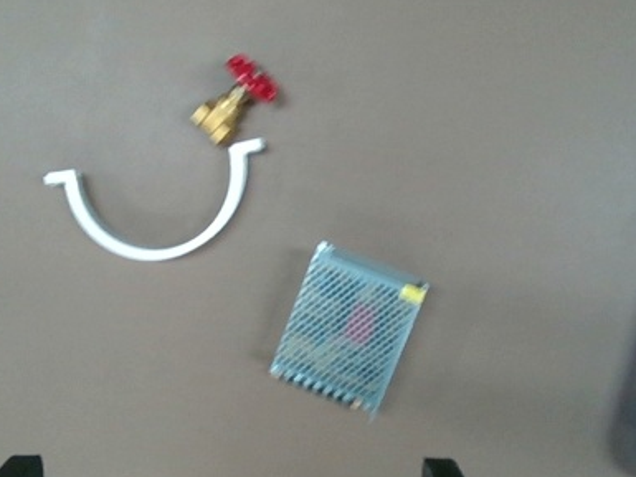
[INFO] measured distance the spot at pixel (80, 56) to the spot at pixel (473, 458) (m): 0.520
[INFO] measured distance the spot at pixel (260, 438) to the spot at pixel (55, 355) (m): 0.213
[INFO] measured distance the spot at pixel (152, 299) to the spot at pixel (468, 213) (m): 0.300
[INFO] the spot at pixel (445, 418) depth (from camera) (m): 0.597
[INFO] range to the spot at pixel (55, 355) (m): 0.599
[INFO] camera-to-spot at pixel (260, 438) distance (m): 0.601
